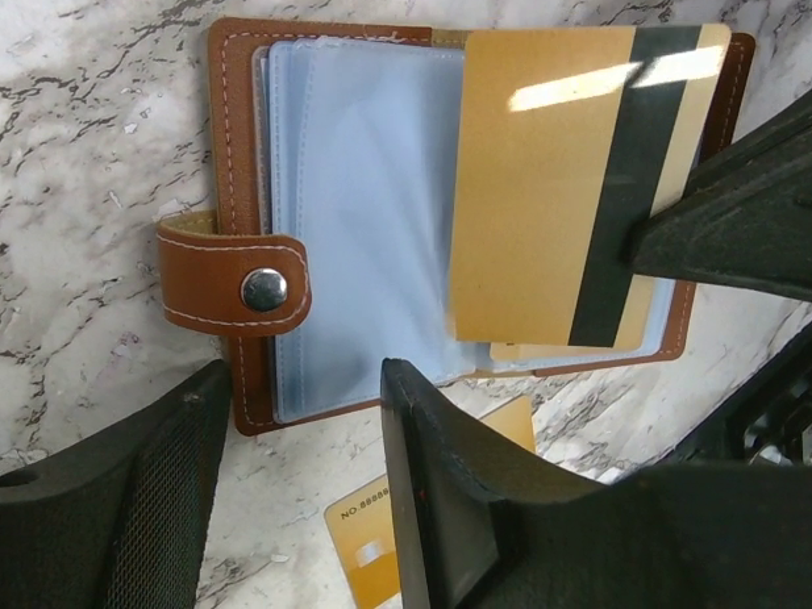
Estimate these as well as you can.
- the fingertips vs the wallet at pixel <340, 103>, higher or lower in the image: Lower.
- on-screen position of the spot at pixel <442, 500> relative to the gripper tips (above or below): Below.
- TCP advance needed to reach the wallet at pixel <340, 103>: 1.4 inches.
